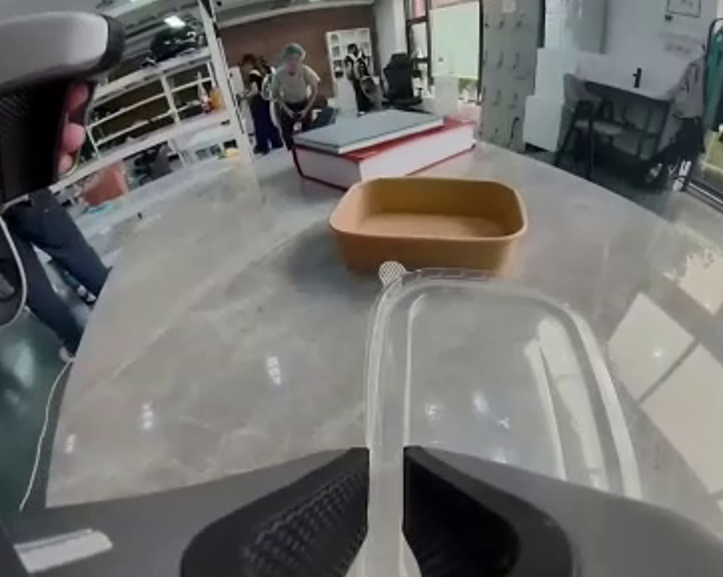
**Question:** Which has the lower depth value, the spot at column 634, row 118 or the spot at column 262, row 420?
**Answer:** the spot at column 262, row 420

**Question:** Which has the lower depth value, the spot at column 622, row 120 or the spot at column 516, row 86?
**Answer:** the spot at column 622, row 120

**Question:** Which has the lower depth value, the spot at column 370, row 286 or the spot at column 634, row 190?
**Answer:** the spot at column 370, row 286

**Question:** Please tell me the depth of the spot at column 126, row 196 as seen from the camera. [m]
**Answer:** approximately 2.14 m

**Question:** How far from the spot at column 262, row 420 is the spot at column 634, row 190? [m]
**Answer:** approximately 2.91 m

